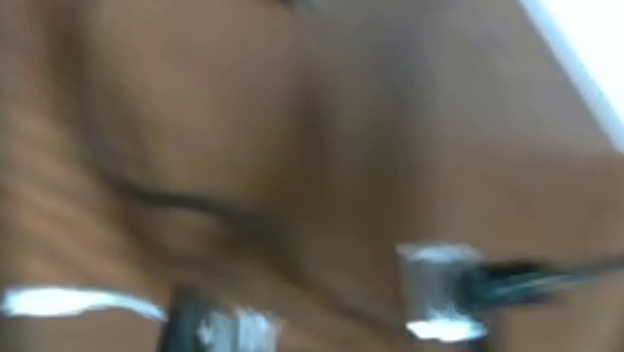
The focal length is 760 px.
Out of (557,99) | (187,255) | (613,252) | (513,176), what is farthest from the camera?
(613,252)

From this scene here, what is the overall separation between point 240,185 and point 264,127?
36 millimetres

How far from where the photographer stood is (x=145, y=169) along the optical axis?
1.209 ft

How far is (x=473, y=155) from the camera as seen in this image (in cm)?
63.4

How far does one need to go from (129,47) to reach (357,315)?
26.7cm

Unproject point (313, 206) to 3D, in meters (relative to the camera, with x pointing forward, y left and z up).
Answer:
(0.478, 0.001, -0.019)

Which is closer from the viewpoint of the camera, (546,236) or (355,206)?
(355,206)

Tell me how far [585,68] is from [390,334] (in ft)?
1.19

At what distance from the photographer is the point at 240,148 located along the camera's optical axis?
42.2 cm

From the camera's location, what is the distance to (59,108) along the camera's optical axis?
32.5cm

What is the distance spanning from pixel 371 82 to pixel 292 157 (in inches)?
3.44

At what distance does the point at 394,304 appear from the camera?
22.51 inches

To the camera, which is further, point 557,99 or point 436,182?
point 557,99

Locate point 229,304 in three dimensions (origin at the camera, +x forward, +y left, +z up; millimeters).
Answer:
(428, 48, -73)

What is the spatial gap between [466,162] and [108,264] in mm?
351

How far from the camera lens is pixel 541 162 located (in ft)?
2.43

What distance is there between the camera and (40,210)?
0.32 metres

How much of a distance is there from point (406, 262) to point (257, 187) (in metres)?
0.18

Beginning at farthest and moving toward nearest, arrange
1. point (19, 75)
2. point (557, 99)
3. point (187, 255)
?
1. point (557, 99)
2. point (187, 255)
3. point (19, 75)

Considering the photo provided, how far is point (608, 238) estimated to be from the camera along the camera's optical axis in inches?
35.82

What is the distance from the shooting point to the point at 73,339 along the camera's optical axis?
34.4 cm

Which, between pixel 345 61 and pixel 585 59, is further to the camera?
pixel 585 59

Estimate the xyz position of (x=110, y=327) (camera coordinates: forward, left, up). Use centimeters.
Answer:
(36.1, 10.0, -7.5)
